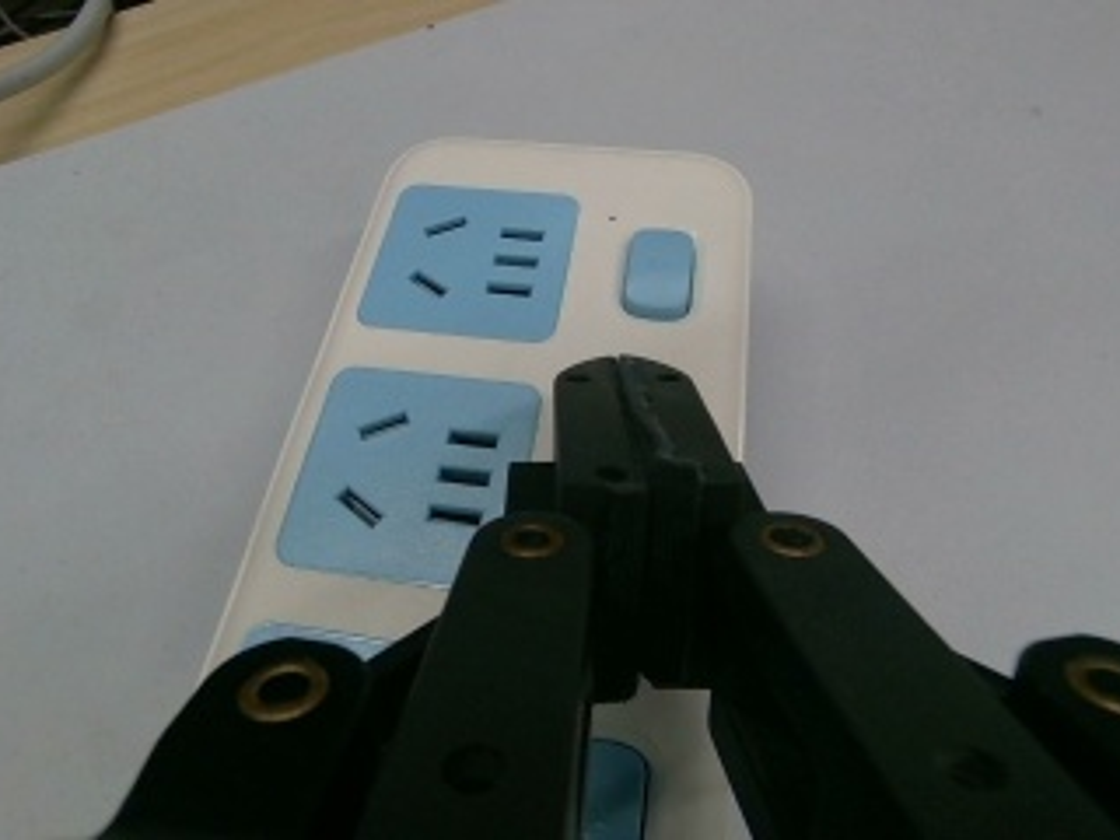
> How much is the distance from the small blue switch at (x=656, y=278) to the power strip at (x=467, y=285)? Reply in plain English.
Straight-line distance, the small blue switch to the power strip: 3.2 cm.
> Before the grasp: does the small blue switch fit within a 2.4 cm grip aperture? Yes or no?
yes
